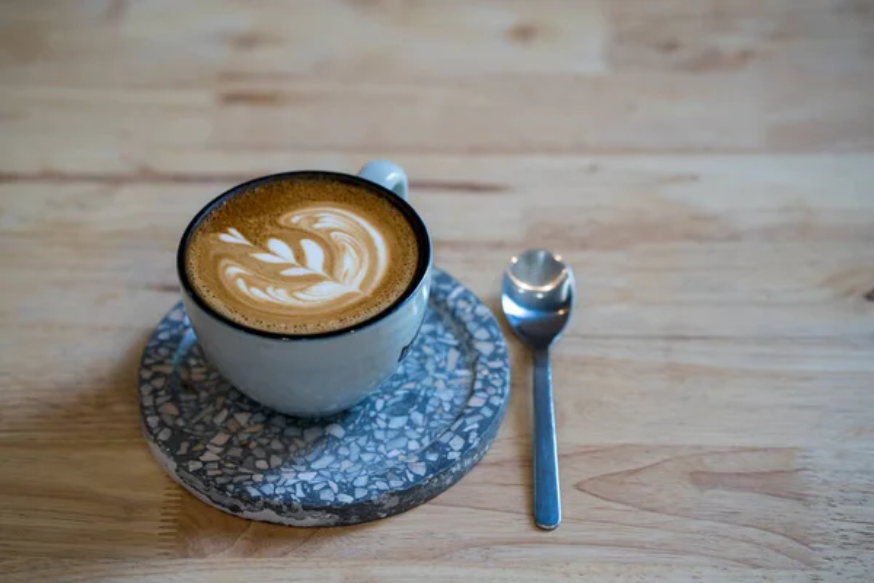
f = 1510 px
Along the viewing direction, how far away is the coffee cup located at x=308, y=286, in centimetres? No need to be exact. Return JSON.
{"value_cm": 52}
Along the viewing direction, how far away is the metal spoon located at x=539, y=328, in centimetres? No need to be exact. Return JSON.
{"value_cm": 59}
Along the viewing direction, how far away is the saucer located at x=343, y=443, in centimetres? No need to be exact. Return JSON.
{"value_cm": 53}
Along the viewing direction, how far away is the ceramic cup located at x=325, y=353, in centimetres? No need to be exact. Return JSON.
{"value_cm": 50}
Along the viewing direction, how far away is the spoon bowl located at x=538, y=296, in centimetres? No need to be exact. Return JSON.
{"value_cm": 60}
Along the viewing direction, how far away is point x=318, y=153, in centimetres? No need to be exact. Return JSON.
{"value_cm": 69}
